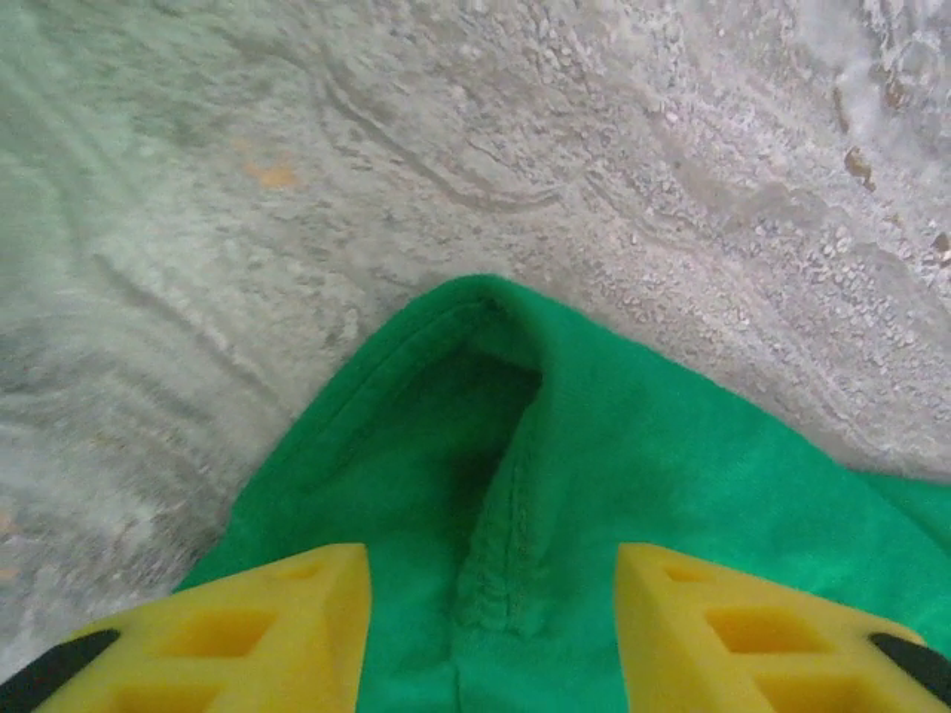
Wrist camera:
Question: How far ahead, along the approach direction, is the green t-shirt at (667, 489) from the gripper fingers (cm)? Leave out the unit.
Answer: 3.6

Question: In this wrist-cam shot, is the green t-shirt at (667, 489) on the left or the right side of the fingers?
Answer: right

